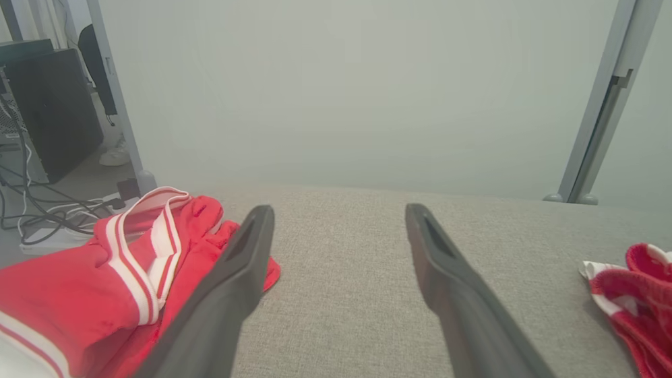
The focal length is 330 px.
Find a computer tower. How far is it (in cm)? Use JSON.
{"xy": [40, 82], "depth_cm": 123.8}
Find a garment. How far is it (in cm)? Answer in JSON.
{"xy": [67, 304], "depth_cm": 19.9}
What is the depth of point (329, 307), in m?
0.26
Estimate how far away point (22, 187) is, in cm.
122.3
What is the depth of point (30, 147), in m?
1.21
